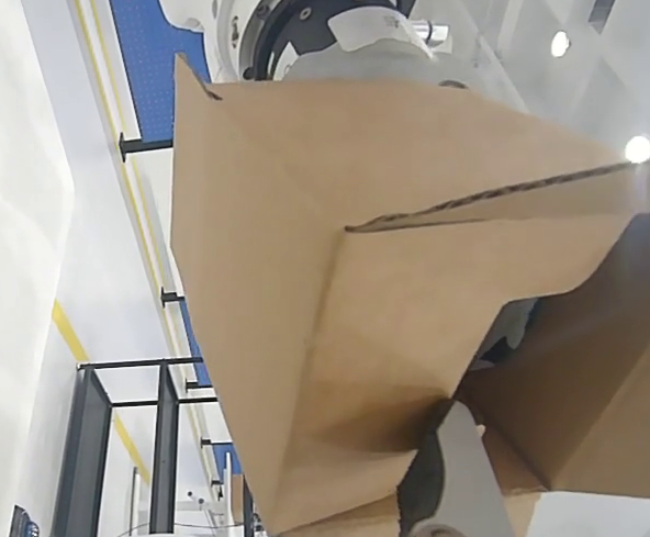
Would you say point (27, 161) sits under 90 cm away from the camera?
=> Yes.
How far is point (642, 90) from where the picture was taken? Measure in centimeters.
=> 467.8 cm.
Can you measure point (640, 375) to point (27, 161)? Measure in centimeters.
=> 47.2 cm.
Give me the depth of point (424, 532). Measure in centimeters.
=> 8.8 cm.
